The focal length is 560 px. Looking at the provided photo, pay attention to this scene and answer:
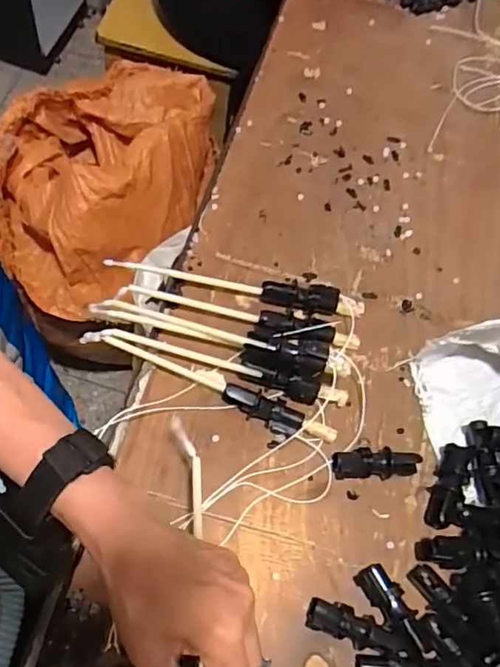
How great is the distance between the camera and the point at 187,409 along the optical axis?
0.448 metres

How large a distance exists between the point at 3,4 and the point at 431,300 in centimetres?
136.0

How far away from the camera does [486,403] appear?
1.641 feet

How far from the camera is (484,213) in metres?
0.601

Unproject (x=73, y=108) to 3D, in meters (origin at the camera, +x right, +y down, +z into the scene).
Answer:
(-0.272, -0.315, 0.858)

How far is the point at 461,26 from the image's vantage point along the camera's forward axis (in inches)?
29.12

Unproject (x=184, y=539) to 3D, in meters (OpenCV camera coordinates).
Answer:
(-0.040, 0.123, 0.303)

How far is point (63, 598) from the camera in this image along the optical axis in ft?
1.173

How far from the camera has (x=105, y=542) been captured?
277mm

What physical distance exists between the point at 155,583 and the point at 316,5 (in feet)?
2.255

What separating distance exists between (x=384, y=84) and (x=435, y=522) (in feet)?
1.544

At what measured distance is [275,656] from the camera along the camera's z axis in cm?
36.9

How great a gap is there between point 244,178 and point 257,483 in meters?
0.304

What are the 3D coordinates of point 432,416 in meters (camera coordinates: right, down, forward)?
(0.147, 0.079, 0.488)

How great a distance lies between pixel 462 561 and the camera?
16.45 inches

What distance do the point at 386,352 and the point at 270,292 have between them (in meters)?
0.114

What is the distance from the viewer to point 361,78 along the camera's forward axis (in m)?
0.674
